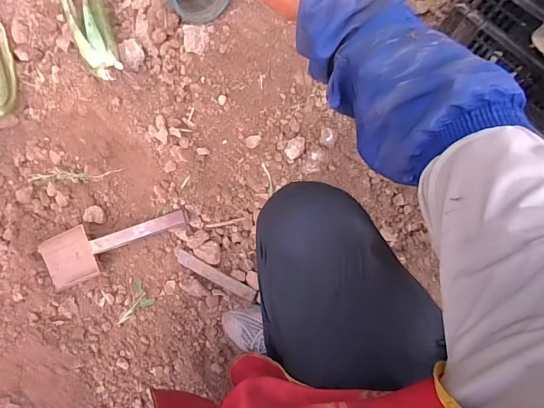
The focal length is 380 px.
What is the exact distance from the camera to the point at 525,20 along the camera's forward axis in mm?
615

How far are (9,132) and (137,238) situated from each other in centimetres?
31.1

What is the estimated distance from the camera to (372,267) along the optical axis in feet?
1.22

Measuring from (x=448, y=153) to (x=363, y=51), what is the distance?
122 mm

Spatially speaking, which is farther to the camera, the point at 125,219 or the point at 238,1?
the point at 125,219

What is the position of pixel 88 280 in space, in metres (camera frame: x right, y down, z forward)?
(-0.337, 0.141, 0.651)

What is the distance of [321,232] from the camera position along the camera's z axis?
0.36 meters

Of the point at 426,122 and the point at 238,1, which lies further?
the point at 238,1

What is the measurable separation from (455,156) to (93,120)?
538 mm

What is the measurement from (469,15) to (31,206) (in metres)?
0.81

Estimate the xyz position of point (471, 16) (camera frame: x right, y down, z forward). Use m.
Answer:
(0.307, -0.288, 0.669)

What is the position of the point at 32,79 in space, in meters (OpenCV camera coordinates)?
(-0.429, -0.221, 0.659)

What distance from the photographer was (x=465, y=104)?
0.32 m

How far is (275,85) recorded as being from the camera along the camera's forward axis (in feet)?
2.11

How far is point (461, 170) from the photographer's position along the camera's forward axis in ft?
1.01

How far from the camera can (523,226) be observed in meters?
0.26

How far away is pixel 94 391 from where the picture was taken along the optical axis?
608 millimetres

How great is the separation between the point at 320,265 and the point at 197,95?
1.325ft

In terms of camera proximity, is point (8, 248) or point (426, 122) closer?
point (426, 122)

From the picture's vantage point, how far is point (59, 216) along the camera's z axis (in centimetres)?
67.7

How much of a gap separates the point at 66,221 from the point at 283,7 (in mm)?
526
